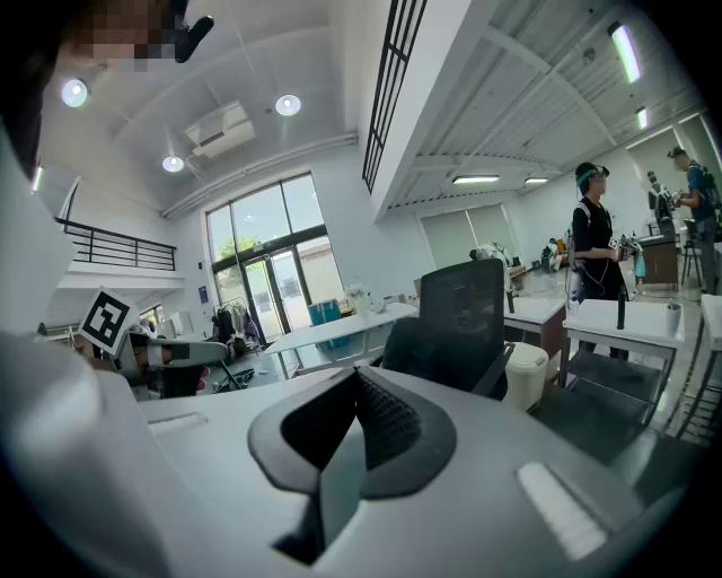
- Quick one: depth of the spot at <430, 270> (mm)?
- The camera is 4248 millimeters from the spot at <430, 270>.
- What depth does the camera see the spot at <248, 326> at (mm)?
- 4106 millimeters from the camera.
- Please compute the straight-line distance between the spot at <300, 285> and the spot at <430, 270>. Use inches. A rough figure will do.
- They're about 135 inches apart.
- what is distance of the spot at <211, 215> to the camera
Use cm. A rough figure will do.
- Approximately 421 centimeters.
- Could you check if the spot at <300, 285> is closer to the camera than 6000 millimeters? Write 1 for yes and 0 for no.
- 1
